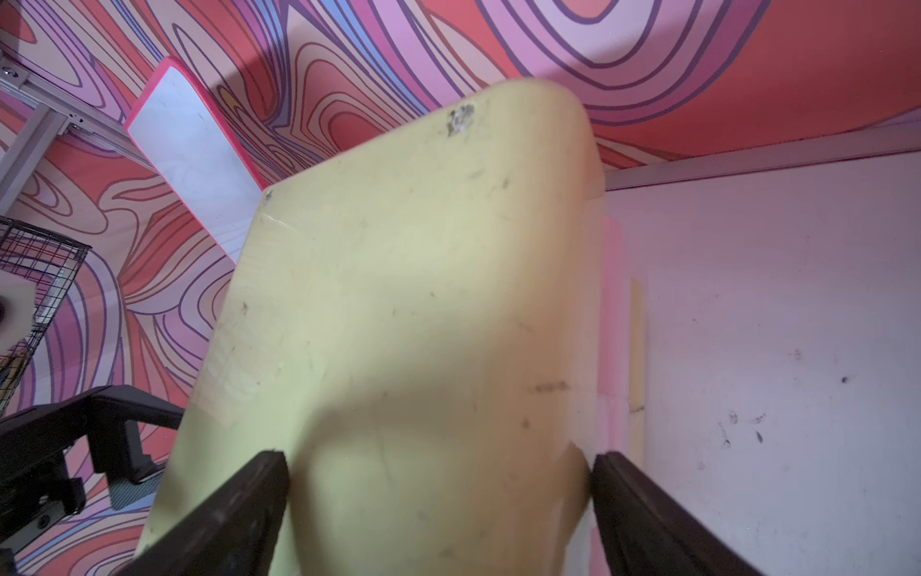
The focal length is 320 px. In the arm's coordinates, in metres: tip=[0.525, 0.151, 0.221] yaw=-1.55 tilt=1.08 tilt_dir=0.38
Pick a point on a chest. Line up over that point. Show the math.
Chest: pixel (398, 299)
Where the gripper would land: (449, 471)
Gap right in the picture ≈ -0.004 m
Gap up in the picture ≈ 0.044 m
Picture right, in the arm's axes = (cos(yaw), sin(yaw)) = (cos(-1.55), sin(-1.55)) = (0.021, -1.000)
Picture up, in the arm's axes = (-sin(yaw), cos(yaw)) = (1.000, 0.021)
Move = gap right × picture right + gap up × picture up = -0.004 × (0.021, -1.000) + 0.044 × (1.000, 0.021) = (0.044, 0.005) m
New position = tip + move = (0.525, 0.151) + (0.044, 0.005) = (0.569, 0.156) m
Distance to move = √(0.044² + 0.005²) = 0.044 m
Already lined up (within 0.02 m)? 0.044 ≥ 0.02, so no
